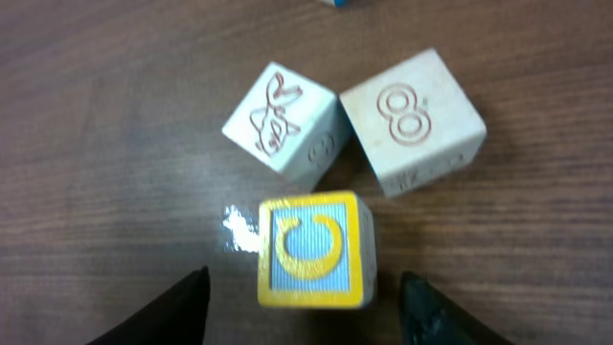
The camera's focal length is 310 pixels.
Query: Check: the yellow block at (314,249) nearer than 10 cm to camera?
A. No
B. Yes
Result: B
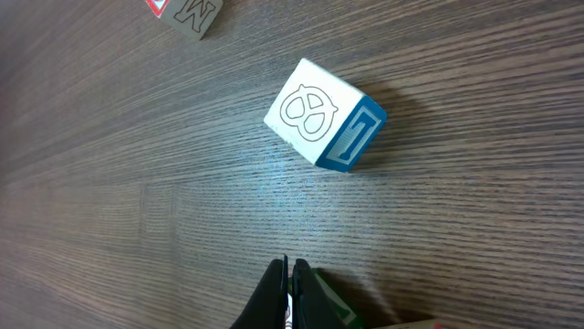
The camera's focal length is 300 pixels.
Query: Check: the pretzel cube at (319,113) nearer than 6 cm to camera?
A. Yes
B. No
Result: B
